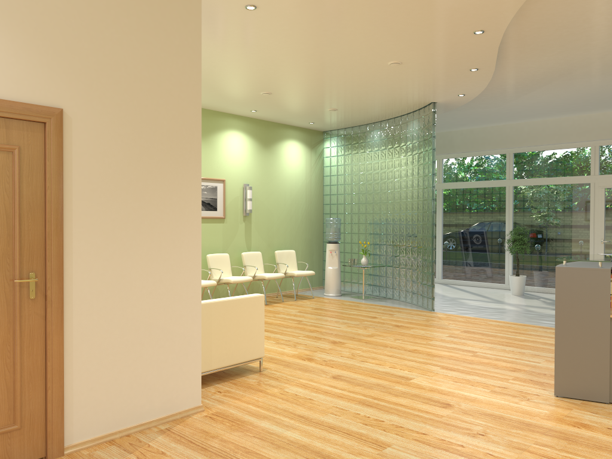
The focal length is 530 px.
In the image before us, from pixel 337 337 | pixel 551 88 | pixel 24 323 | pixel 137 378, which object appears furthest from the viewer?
pixel 551 88

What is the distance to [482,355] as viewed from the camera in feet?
18.7

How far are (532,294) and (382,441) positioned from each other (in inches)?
318

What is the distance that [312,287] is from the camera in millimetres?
11096

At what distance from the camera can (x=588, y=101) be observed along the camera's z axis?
355 inches

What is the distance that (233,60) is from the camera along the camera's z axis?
631 centimetres

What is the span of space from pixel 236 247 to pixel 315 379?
5.02 m

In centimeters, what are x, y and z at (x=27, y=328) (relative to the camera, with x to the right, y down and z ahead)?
(-163, 58, 311)

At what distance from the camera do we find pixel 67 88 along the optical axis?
3251 mm

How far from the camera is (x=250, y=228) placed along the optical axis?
9798 mm

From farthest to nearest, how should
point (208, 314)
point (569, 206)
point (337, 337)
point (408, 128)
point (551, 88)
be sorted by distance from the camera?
point (569, 206), point (408, 128), point (551, 88), point (337, 337), point (208, 314)

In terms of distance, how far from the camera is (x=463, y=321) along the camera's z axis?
769 cm

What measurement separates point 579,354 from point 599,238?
22.2ft

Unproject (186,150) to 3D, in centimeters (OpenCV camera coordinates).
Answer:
(-88, -58, 390)

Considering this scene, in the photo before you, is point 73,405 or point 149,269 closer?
point 73,405

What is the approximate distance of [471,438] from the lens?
352 cm

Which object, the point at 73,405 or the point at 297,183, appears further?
the point at 297,183

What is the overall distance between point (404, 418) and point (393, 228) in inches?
241

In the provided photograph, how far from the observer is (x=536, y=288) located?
35.8 feet

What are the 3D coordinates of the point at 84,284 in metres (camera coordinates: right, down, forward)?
(-1.40, 0.35, 3.35)

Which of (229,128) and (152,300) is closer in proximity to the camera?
(152,300)

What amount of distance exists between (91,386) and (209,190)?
5961mm

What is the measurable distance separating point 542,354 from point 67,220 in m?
4.97
